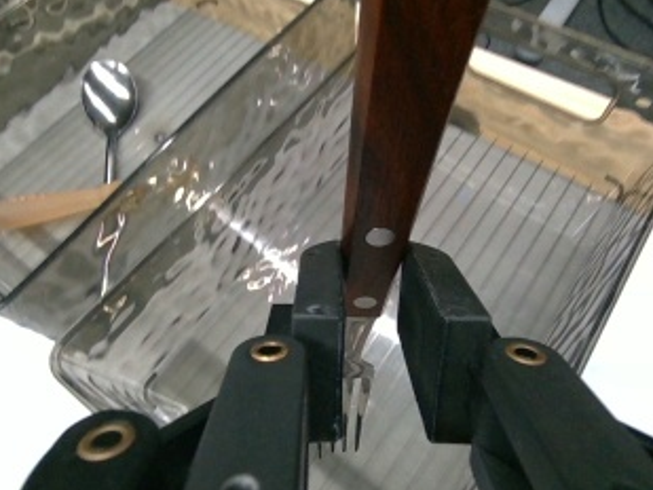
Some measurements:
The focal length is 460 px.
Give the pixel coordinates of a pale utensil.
(47,210)
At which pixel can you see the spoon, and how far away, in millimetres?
(108,98), 300 mm
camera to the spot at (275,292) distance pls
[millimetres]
249 mm
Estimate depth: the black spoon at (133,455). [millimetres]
Not visible
